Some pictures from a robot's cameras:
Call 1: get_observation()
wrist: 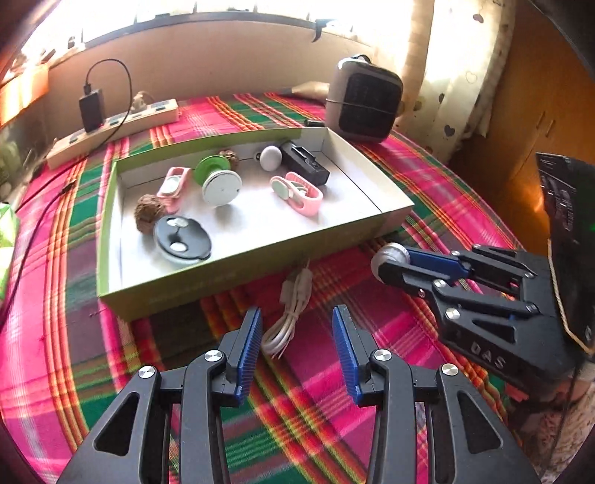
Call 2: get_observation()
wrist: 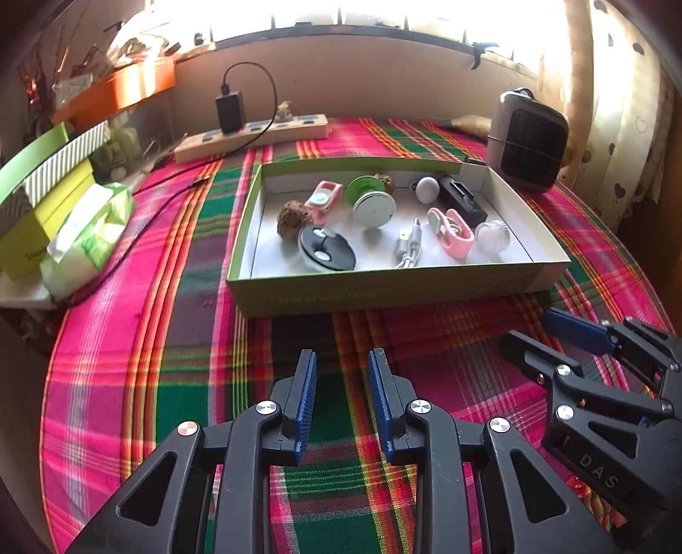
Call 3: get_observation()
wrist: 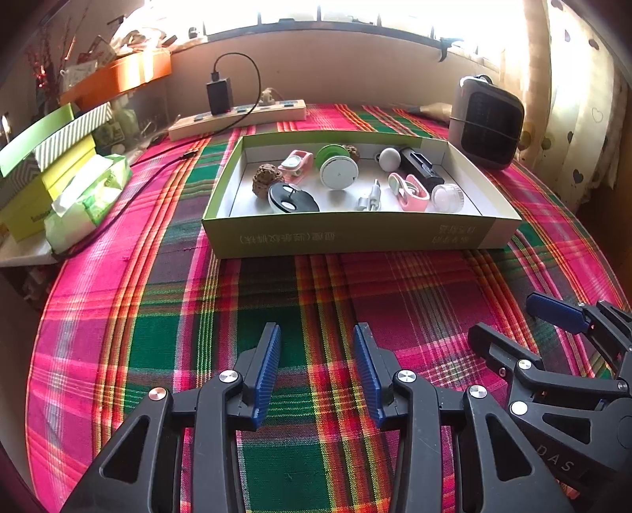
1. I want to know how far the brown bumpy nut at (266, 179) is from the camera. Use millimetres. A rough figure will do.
Around 179mm.
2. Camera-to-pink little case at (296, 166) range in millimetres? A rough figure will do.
Around 199mm.
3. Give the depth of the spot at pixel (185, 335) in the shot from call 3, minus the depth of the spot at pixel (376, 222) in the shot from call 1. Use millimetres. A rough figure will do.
-42mm.
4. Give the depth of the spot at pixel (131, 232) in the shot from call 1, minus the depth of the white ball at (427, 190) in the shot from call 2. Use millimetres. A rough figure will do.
-69mm.
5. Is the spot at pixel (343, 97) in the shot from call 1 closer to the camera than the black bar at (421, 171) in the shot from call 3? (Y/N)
N.
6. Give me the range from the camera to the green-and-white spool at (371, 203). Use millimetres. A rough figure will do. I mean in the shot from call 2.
Around 185mm.
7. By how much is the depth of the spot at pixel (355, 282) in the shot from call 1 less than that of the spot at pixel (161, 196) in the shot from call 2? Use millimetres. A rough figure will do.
96mm.
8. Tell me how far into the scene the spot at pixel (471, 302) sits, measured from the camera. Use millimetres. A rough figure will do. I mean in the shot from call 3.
Around 138mm.
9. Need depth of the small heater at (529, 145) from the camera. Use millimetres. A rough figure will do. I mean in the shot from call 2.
Around 229mm.
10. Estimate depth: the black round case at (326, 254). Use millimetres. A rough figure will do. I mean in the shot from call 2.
Around 161mm.
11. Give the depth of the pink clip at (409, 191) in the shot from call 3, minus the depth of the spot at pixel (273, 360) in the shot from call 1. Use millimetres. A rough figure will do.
64mm.
